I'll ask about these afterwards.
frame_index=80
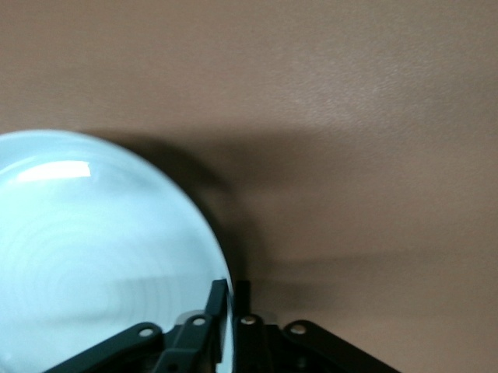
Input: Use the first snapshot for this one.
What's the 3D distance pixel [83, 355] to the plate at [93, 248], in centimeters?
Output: Approx. 7.2 cm
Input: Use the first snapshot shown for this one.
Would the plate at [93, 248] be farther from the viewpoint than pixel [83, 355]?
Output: Yes
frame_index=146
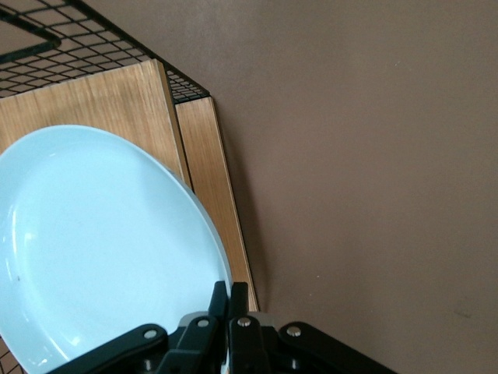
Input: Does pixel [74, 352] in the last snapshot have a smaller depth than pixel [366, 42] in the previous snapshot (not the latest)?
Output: No
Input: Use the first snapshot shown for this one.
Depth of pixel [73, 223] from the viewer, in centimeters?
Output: Approx. 15.7 cm
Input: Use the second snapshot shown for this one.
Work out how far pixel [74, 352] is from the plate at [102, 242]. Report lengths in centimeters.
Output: Approx. 7.7 cm
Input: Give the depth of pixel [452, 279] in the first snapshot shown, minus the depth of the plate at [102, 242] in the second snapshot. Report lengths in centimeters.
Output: -2.6 cm
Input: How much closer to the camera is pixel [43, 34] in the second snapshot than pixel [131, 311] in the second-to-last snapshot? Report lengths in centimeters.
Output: 2.9 cm
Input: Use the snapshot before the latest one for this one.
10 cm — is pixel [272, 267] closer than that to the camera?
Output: No
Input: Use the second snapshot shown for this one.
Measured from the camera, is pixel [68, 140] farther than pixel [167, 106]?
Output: No
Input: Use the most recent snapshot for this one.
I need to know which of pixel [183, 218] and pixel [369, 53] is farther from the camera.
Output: Pixel [369, 53]
